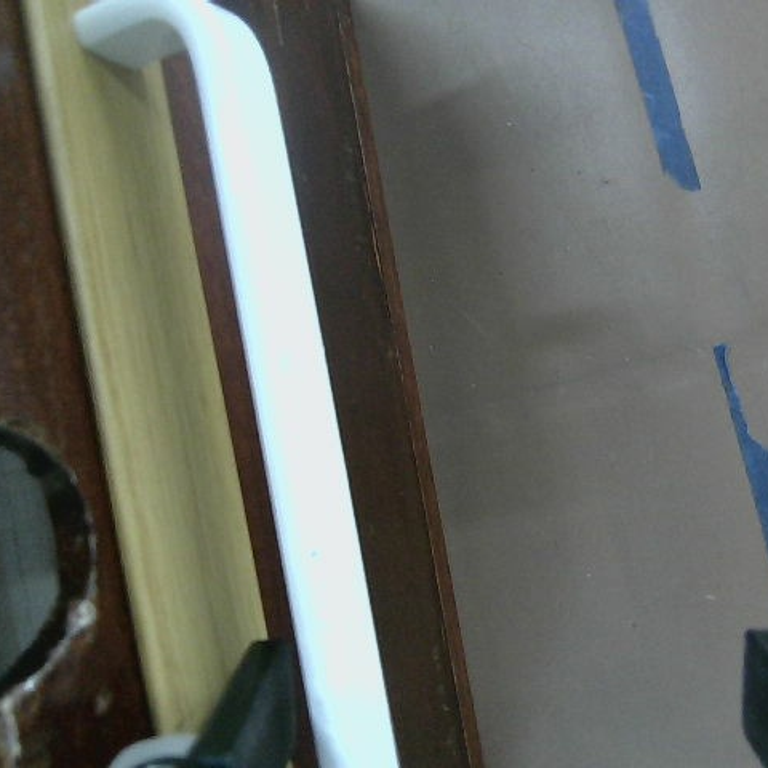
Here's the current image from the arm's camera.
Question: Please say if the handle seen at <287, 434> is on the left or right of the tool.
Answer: Left.

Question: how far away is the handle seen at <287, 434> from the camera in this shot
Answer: Approx. 118 millimeters.

